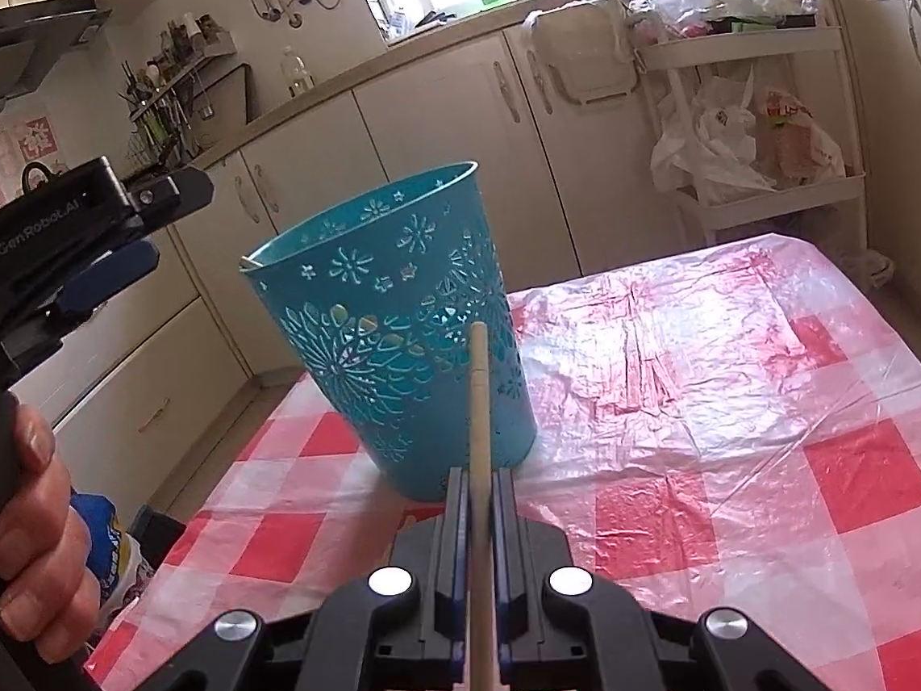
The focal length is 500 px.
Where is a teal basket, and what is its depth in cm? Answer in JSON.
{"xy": [397, 338], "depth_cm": 21.4}
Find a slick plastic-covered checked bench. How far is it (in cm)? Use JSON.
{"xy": [760, 469], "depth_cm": 20.8}
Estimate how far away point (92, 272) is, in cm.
16.7
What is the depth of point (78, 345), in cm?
94.8
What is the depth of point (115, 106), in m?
1.418
